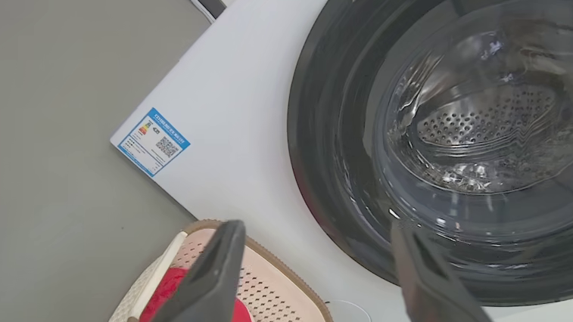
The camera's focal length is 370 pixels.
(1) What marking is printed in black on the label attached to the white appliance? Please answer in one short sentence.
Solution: A square QR-style code is printed on the label.
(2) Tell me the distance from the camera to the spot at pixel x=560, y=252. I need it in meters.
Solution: 0.440 metres
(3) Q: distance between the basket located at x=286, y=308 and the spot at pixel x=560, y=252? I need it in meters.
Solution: 0.395 metres
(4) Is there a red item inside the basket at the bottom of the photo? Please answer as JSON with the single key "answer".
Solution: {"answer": "yes"}
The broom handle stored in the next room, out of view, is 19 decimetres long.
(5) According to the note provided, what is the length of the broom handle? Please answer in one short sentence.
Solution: The broom handle is 19 decimetres long.
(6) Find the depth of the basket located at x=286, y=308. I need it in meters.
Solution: 0.577 metres
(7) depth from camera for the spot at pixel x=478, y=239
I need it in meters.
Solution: 0.482 metres
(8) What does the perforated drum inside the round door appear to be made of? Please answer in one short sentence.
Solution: The drum appears to be made of metal.
